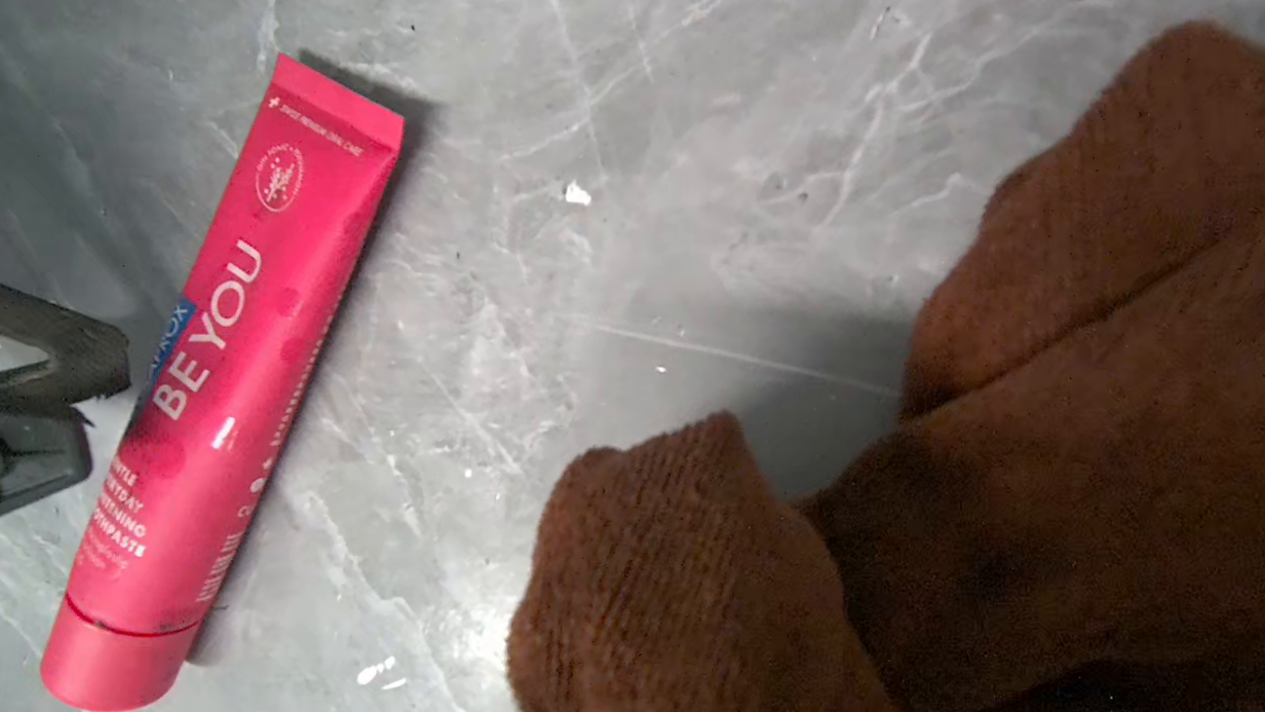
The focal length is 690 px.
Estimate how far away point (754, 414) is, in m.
0.130
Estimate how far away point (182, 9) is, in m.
0.180
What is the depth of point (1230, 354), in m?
0.098
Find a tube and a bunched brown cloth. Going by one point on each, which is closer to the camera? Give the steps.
Tube: at (255, 360), depth ≈ 15.0 cm
Bunched brown cloth: at (1118, 484), depth ≈ 10.2 cm
Compare the depths: 10.2 < 15.0
Answer: bunched brown cloth
